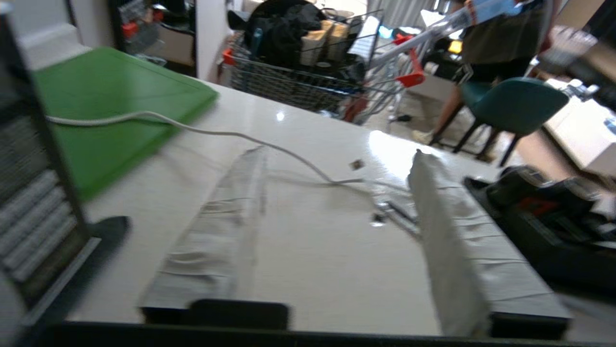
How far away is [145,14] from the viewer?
1.20 metres

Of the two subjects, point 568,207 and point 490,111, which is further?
point 490,111

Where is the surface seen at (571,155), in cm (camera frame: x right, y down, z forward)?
(227.8, -16.5, 267.0)

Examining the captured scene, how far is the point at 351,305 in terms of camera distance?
405 mm

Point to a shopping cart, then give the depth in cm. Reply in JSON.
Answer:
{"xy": [308, 63], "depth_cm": 109.2}

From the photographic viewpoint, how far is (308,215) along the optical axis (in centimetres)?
49.7

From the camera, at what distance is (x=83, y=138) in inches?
19.27

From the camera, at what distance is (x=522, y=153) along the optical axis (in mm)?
2596

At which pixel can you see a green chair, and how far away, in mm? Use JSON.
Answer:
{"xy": [510, 106], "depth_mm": 1556}

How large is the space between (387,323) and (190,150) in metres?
0.41

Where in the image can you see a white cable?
(217,132)

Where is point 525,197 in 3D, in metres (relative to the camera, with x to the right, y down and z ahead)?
(0.390, 0.040, 0.555)

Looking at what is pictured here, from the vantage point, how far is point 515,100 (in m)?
1.53

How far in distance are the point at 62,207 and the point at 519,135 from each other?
6.536 feet

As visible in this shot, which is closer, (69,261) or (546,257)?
(69,261)

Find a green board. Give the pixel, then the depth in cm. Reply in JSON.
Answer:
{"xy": [111, 106], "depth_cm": 56.1}

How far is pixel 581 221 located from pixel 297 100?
0.90 m

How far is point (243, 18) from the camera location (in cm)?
119.9

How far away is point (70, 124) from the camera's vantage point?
502mm

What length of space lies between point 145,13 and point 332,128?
101.0 centimetres

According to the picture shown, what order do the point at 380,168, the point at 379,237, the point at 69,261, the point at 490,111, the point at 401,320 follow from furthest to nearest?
the point at 490,111, the point at 380,168, the point at 379,237, the point at 401,320, the point at 69,261
